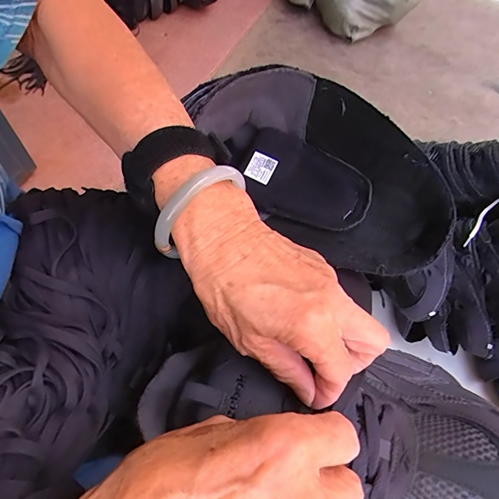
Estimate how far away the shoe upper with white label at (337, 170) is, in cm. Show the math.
Endpoints: (229, 75), (422, 267)
Physical size ≈ 25.1 cm
Size in pixels = √((422 - 229)² + (267 - 75)²) = 272 px
Focal length ≈ 380 px
Distance from the camera = focal length · physical size / size in pixels = 380 · 25.1 / 272 = 35.1 cm
